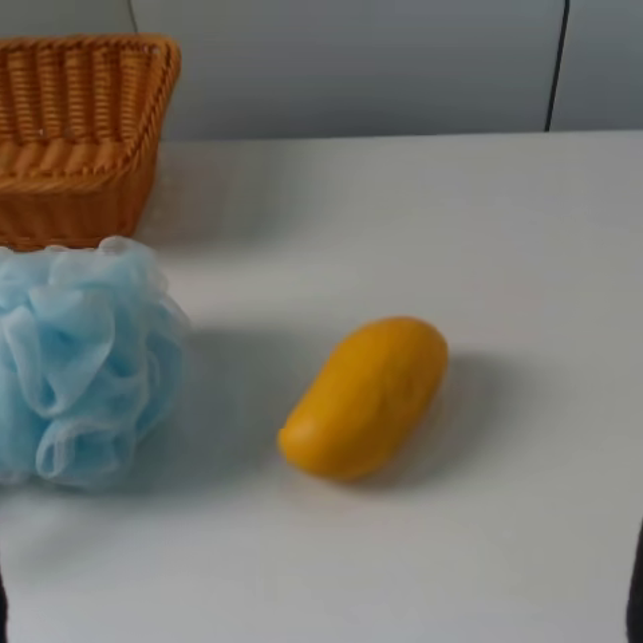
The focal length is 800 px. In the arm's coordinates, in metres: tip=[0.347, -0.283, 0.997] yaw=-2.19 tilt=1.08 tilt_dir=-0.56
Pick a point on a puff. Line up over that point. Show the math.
Puff: at (60, 363)
Going straight down, the gripper lands: below the image
Offset right in the image ~ -0.140 m
Offset up in the image ~ 0.193 m
Image right, in the arm's axes = (cos(yaw), sin(yaw)) = (cos(-2.19), sin(-2.19)) = (-0.580, -0.814)
Image up, in the arm's axes = (-sin(yaw), cos(yaw)) = (0.814, -0.580)
Move = offset right * image right + offset up * image up = -0.140 * (-0.580, -0.814) + 0.193 * (0.814, -0.580) = (0.238, 0.002) m
Target = tip + move = (0.347, -0.283) + (0.238, 0.002) = (0.585, -0.281) m
Distance to move = sqrt(0.238**2 + 0.002**2) = 0.238 m
Lined up to begin with (within 0.02 m)? 0.238 >= 0.02, so no
